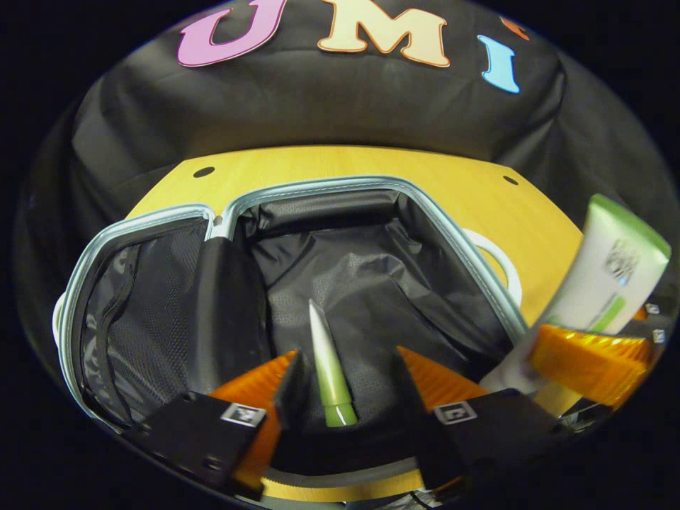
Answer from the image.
Compute the depth of the suitcase seen at (347,185) in camera coordinates.
A) 33 mm
B) 261 mm
C) 131 mm
D) 66 mm
=> B) 261 mm
Which lies at a shorter distance from the camera: the spot at pixel (199,270) or the spot at pixel (265,171)?
A) the spot at pixel (199,270)
B) the spot at pixel (265,171)
=> A) the spot at pixel (199,270)
distance camera the spot at pixel (273,376)
A) 101 mm
B) 174 mm
=> A) 101 mm
